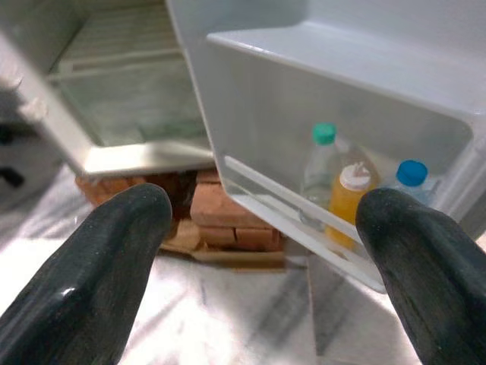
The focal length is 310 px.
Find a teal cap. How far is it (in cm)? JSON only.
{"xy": [323, 131], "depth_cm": 38.6}
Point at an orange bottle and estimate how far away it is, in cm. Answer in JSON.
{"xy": [351, 185], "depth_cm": 39.1}
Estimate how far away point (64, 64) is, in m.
0.676
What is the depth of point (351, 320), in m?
0.760
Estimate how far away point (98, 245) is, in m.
0.063
